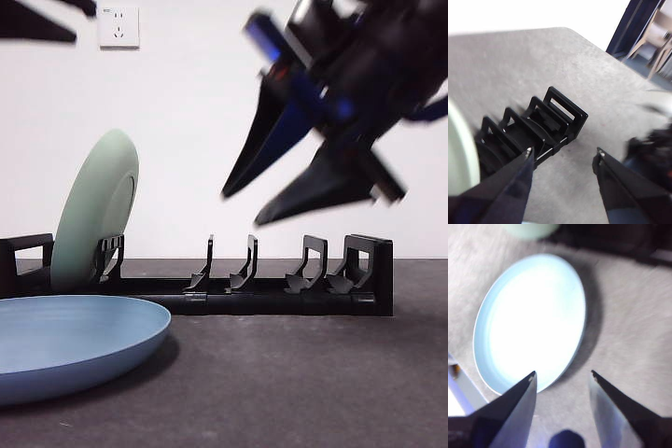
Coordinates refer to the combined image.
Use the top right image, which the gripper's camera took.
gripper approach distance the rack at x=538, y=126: 13 inches.
